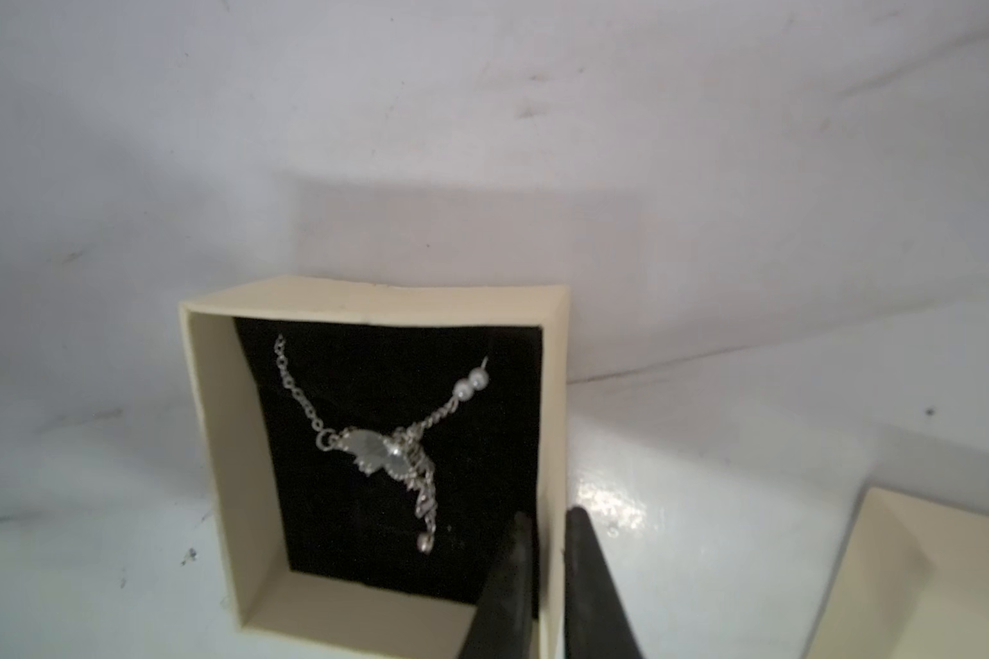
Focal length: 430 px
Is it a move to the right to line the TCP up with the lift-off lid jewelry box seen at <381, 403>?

No

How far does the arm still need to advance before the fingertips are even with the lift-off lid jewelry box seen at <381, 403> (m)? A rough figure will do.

~0.03 m

